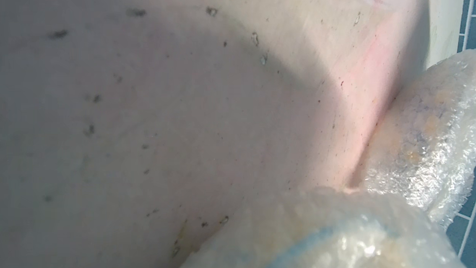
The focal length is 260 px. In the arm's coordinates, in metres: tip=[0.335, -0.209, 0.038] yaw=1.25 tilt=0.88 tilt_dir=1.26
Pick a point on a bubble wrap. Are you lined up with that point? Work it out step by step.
Bubble wrap: pixel (444, 121)
Going straight down, the gripper lands at: (225, 229)
Gap right in the picture: about 0.178 m
Gap up in the picture: about -0.004 m
Picture right, in the arm's axes = (cos(yaw), sin(yaw)) = (cos(1.25), sin(1.25)) = (0.315, 0.949)
Picture up, in the arm's axes = (-sin(yaw), cos(yaw)) = (-0.949, 0.315)
Move = gap right * picture right + gap up * picture up = 0.178 * (0.315, 0.949) + (-0.004) * (-0.949, 0.315) = (0.060, 0.168) m
New position = tip + move = (0.335, -0.209) + (0.060, 0.168) = (0.395, -0.041) m
Length of the move = sqrt(0.060^2 + 0.168^2) = 0.178 m
Lined up (within 0.02 m)? 0.178 >= 0.02, so no
